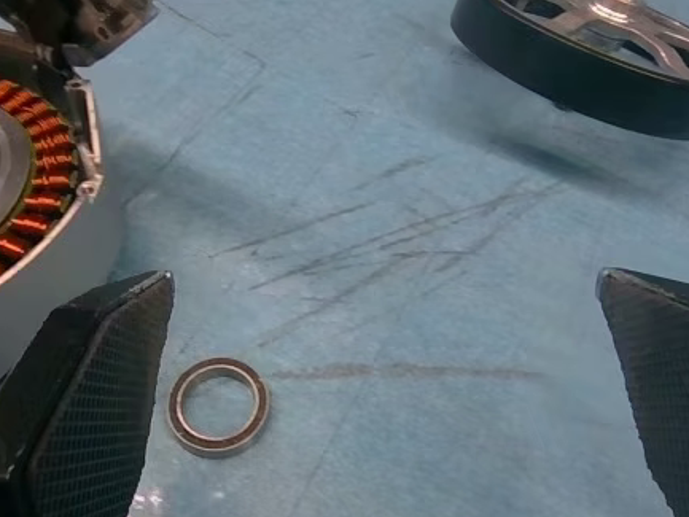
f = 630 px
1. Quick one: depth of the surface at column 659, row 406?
8.9 centimeters
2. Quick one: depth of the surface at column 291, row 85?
19.6 centimeters
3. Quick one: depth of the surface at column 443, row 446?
13.4 centimeters
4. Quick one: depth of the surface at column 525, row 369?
14.6 centimeters
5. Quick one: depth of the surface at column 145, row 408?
8.9 centimeters
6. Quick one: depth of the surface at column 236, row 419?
13.2 centimeters
